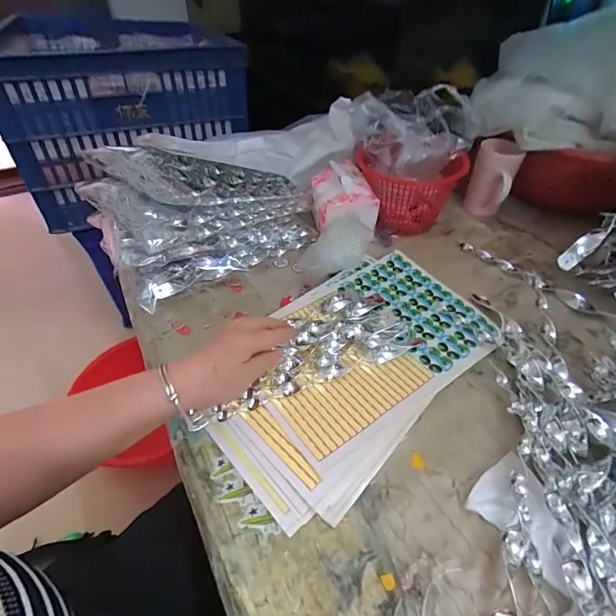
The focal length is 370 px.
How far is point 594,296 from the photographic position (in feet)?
1.953

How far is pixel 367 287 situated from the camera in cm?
58.1

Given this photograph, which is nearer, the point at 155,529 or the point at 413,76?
the point at 155,529

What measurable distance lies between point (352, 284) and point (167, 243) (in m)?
0.281

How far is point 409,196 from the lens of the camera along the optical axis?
0.636m

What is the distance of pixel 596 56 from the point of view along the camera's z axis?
685 mm

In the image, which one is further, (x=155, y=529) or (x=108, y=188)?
(x=108, y=188)

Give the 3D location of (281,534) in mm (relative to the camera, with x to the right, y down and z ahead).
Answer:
(-25, 211, 349)

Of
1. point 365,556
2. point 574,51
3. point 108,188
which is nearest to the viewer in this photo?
point 365,556

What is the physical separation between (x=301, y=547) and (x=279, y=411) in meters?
0.134

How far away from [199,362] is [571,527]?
14.36 inches

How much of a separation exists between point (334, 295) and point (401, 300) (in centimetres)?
10.1

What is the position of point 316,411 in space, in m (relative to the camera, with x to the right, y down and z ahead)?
(0.009, 0.118, 0.424)

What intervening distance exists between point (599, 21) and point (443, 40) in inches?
19.51

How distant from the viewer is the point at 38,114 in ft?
2.915

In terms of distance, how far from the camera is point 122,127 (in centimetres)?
95.8

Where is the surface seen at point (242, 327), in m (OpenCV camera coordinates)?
(-0.068, 0.021, 0.390)

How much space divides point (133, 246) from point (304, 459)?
1.232 ft

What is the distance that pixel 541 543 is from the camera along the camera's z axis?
1.107ft

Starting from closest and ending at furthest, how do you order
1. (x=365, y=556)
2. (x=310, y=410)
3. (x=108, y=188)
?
(x=365, y=556), (x=310, y=410), (x=108, y=188)

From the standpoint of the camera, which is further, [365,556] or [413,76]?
[413,76]

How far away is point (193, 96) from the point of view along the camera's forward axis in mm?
983

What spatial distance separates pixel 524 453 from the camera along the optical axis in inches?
15.00
